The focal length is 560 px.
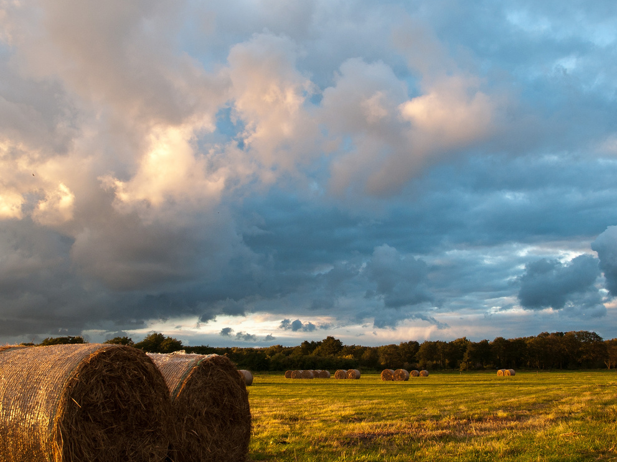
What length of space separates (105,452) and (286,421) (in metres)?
9.92

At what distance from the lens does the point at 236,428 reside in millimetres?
10534

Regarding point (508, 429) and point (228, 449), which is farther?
point (508, 429)

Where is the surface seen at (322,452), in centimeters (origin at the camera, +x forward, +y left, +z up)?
(1170, -32, -470)

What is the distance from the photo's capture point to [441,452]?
11.5 metres

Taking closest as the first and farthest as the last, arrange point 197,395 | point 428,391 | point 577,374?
point 197,395, point 428,391, point 577,374

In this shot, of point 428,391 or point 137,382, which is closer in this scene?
point 137,382

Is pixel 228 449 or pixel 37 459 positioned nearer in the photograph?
pixel 37 459

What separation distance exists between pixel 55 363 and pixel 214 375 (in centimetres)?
277

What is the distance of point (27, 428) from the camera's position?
27.5ft

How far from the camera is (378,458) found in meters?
11.0

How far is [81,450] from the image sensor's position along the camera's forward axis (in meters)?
8.24

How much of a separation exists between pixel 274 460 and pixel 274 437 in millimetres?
2924

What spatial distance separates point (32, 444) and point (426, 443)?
8.33 m

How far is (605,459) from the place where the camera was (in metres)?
10.4

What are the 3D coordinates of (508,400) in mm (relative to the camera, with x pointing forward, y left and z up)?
(24771, -9087, -7757)

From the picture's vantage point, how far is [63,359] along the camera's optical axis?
882 centimetres

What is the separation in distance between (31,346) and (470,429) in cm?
1101

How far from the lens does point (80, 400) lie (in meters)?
8.44

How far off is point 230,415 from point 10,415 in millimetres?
3621

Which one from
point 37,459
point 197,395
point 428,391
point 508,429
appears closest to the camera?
point 37,459

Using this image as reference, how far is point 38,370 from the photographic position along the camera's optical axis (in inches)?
348

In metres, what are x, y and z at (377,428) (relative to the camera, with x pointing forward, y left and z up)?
(15.43, -1.95, -5.55)
